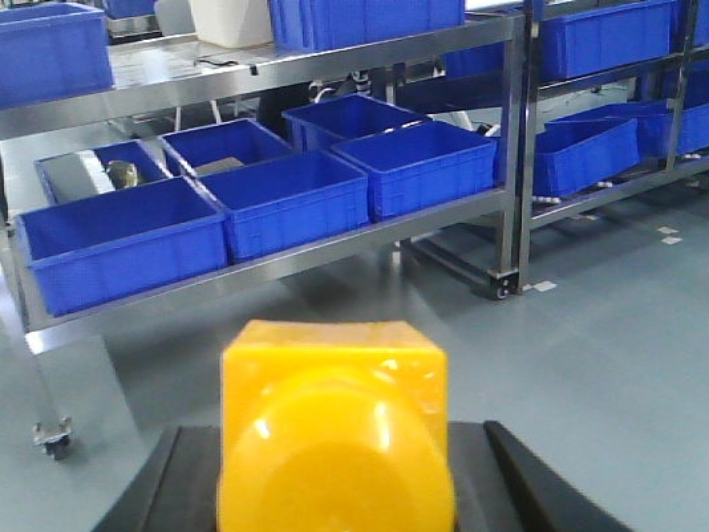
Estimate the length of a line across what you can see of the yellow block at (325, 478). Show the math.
Actual size ~ 2.9 cm
Edge pixels: (221, 478), (450, 478)
Size in pixels = 450 - 221 = 229 px
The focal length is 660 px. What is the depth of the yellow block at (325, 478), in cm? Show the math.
Depth = focal length * actual size / size in pixels = 660 * 2.9 / 229 = 8.4 cm
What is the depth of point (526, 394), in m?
1.77
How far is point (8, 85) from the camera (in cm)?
134.6
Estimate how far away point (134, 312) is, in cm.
161.4
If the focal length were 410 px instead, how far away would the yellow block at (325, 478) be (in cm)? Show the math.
Depth = focal length * actual size / size in pixels = 410 * 2.9 / 229 = 5.2 cm
